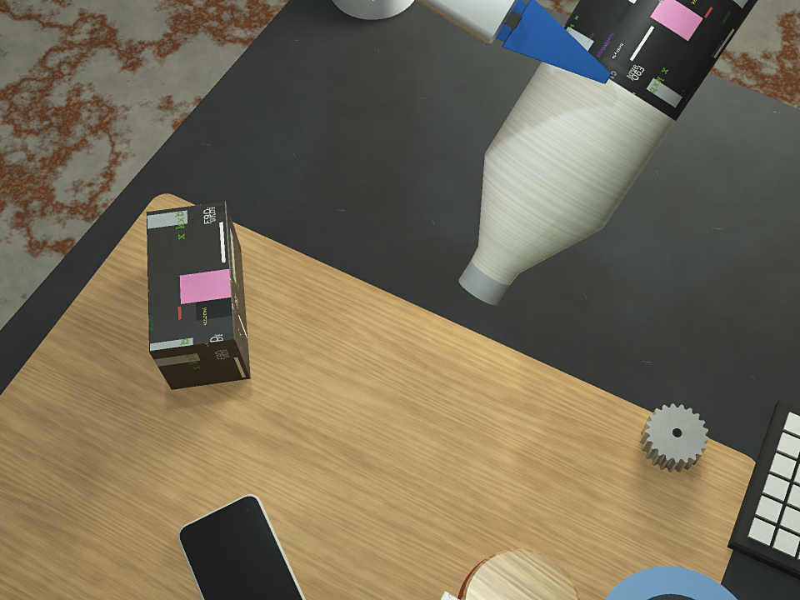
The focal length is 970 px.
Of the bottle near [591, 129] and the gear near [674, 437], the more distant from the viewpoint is the gear.
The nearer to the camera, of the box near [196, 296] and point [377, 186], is the box near [196, 296].
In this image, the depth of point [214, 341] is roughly 29.6in.
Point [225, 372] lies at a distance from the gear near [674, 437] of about 14.4in.
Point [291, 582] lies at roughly 28.7in from the camera.
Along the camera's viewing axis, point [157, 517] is 30.1in out.
